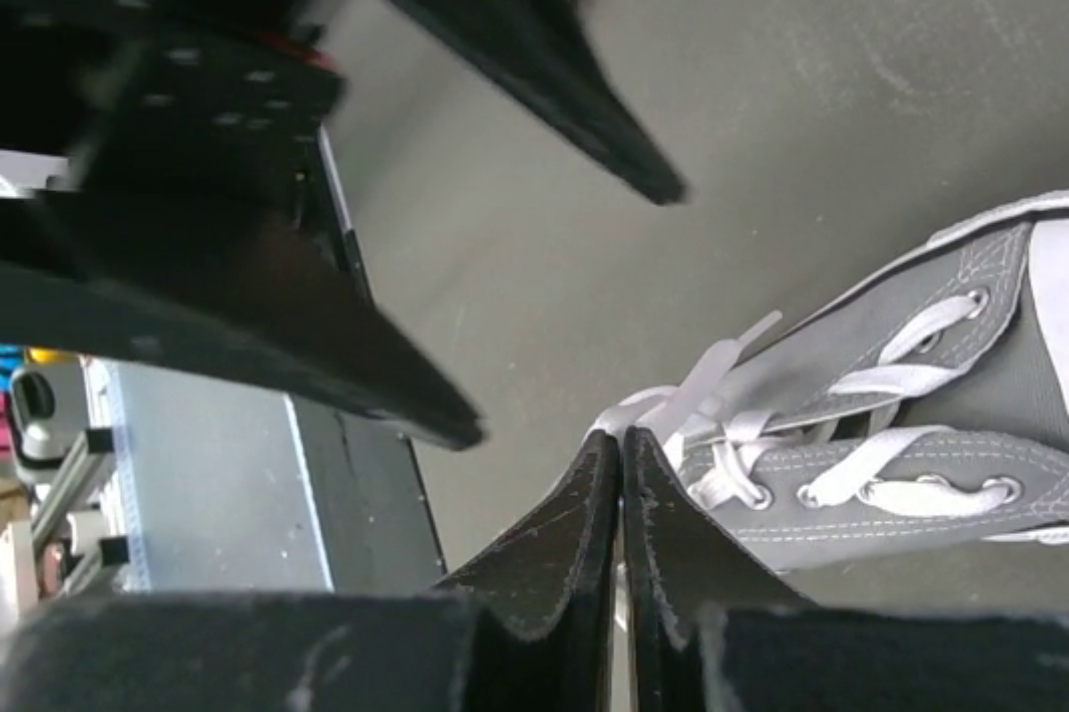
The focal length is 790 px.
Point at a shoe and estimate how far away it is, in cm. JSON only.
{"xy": [1057, 374], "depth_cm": 18.7}
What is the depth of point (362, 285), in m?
0.493
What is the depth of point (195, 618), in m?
0.034
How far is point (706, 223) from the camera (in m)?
0.315
